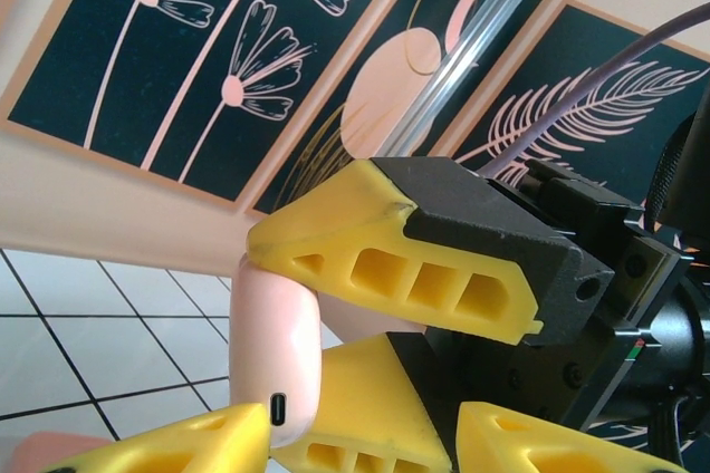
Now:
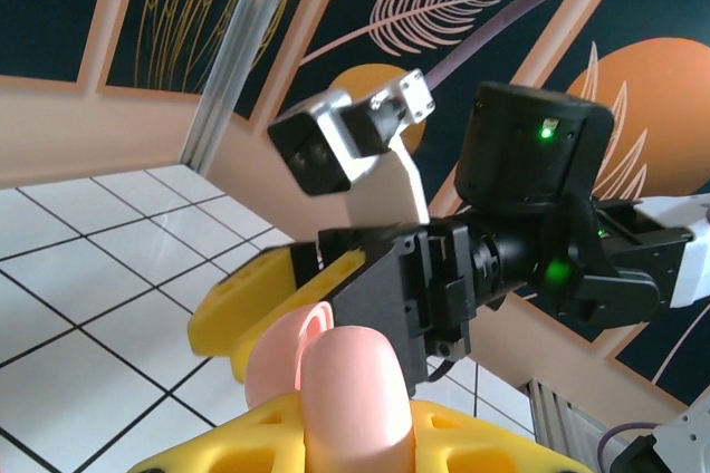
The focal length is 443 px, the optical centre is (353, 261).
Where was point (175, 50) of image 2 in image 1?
hidden
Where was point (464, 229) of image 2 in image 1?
moved
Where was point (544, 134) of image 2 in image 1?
hidden
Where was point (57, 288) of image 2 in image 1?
[181, 350]
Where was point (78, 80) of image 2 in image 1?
[236, 201]
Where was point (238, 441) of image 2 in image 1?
moved
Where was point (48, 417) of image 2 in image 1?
hidden
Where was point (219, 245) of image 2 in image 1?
hidden
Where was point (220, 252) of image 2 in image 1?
hidden
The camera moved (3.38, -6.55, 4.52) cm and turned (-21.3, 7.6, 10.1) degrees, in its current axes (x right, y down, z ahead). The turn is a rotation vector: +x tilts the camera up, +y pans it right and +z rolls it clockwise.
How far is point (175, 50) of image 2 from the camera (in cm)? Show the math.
In image 1: hidden, so can't triangulate
Depth by eye ≈ 63.3 cm
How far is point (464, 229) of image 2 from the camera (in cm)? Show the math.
In image 1: it moved, so can't triangulate
Depth by eye ≈ 18.2 cm
